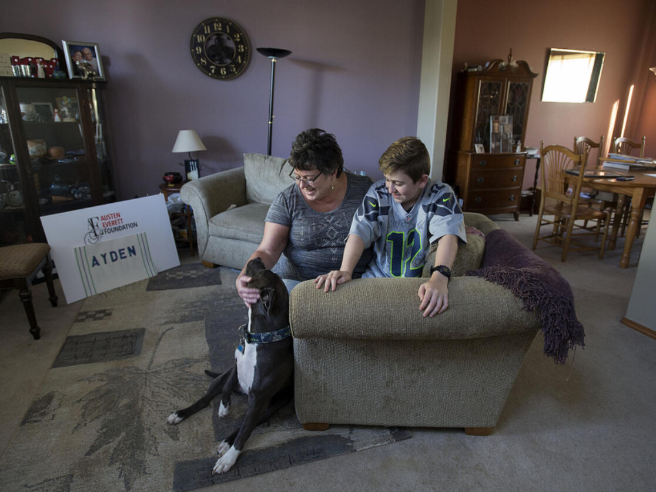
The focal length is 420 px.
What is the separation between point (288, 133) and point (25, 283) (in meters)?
2.65

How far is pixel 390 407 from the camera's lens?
4.87ft

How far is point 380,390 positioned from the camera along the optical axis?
1.45 m

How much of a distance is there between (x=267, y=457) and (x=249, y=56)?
341 cm

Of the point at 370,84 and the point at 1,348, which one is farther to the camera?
the point at 370,84

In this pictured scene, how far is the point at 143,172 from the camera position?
3.76m

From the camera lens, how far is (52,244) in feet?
8.16

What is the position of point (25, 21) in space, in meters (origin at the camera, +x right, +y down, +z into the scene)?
(-2.22, -1.65, 3.11)

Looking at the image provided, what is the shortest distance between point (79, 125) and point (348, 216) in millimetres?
2552

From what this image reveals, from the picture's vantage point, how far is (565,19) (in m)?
4.72

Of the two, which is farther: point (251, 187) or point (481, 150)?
point (481, 150)

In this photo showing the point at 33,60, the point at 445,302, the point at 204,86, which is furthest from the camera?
the point at 204,86

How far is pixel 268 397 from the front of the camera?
4.75ft

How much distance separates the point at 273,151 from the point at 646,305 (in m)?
3.22

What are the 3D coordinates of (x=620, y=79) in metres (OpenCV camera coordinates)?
(3.71, -2.12, 5.20)

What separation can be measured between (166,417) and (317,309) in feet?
2.86

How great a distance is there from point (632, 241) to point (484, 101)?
1.94m

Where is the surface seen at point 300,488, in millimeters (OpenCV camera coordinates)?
(-88, 779, 1340)

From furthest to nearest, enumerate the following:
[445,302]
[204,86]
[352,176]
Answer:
[204,86] > [352,176] > [445,302]

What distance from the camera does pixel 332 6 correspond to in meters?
3.90

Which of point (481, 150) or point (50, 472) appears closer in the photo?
point (50, 472)

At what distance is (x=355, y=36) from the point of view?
160 inches

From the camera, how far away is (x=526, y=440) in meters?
1.53
